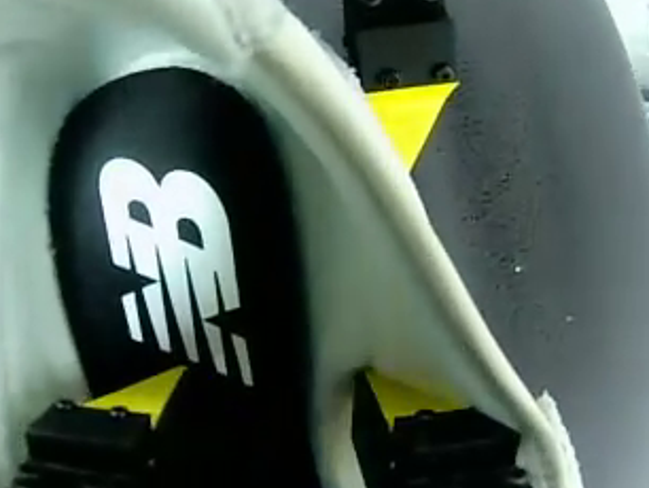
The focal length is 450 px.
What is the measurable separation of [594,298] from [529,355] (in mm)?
34

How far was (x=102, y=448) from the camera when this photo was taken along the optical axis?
6.8cm

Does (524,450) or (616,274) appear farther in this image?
(616,274)

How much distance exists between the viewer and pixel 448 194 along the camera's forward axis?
139 millimetres

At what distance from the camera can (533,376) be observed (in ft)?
0.479

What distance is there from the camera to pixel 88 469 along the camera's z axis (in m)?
0.066

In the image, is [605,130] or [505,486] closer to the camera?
[505,486]

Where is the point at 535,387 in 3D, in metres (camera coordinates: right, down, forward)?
(0.079, 0.053, 0.146)

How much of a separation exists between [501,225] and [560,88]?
5.6cm

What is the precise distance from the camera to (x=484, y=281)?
0.466 feet

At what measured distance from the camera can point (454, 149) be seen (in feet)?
0.453

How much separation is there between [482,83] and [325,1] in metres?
0.059

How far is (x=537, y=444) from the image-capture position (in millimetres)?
79

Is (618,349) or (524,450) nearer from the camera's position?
(524,450)

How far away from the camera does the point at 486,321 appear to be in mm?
143

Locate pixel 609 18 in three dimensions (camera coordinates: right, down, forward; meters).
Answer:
(0.120, -0.087, 0.138)
